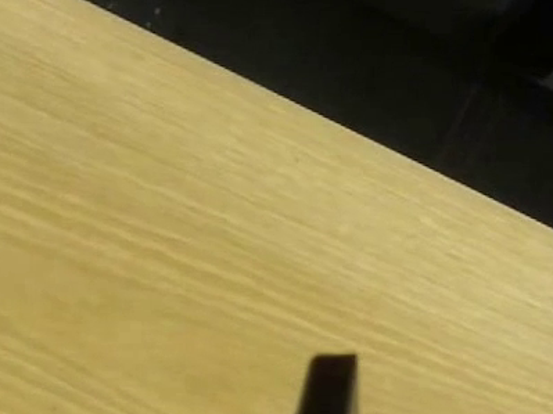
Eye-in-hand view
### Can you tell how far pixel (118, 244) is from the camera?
~522 millimetres

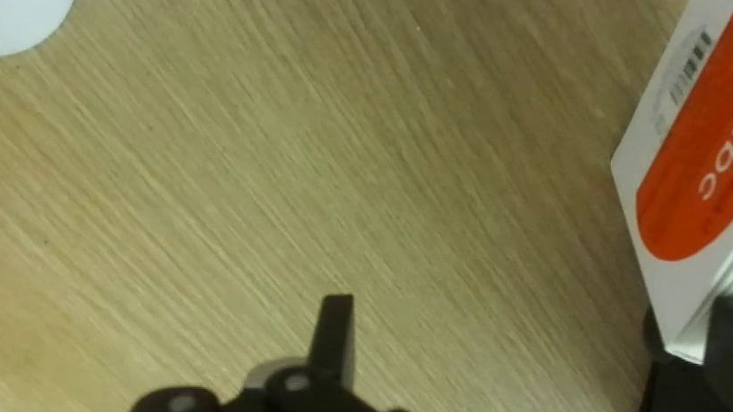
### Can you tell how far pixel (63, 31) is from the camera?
~237 millimetres

